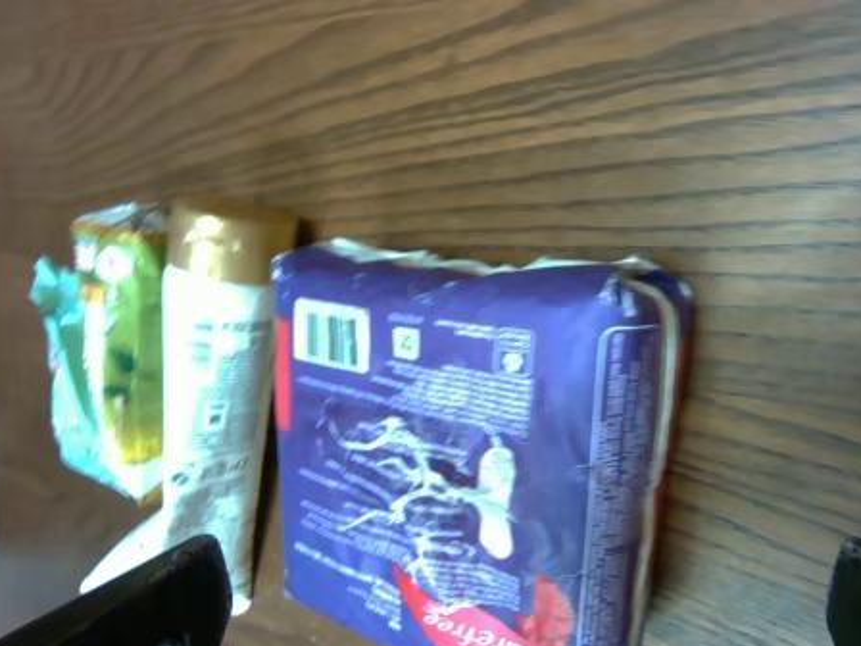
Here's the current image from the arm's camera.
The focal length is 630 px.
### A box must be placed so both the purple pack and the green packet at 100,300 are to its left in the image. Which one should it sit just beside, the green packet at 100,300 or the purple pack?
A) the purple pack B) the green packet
A)

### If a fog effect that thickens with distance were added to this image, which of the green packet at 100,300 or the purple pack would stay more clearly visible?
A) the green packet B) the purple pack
B)

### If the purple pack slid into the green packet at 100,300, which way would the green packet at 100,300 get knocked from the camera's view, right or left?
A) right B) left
B)

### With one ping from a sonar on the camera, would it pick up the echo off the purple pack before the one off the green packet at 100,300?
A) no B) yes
B)

